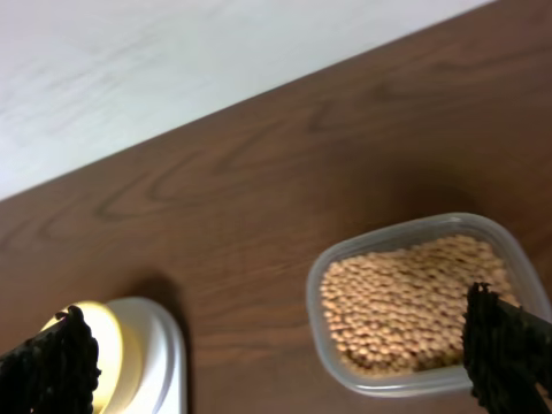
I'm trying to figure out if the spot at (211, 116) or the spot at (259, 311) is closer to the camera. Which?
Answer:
the spot at (259, 311)
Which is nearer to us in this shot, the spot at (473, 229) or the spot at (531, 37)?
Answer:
the spot at (473, 229)
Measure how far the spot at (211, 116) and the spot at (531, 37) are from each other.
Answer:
~41.0 centimetres
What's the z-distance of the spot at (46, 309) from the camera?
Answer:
~49.1 centimetres
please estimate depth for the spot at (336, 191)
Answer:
~42.0 centimetres
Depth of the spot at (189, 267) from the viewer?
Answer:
~44.2 centimetres
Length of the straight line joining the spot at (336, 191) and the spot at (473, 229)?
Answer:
~16.0 centimetres
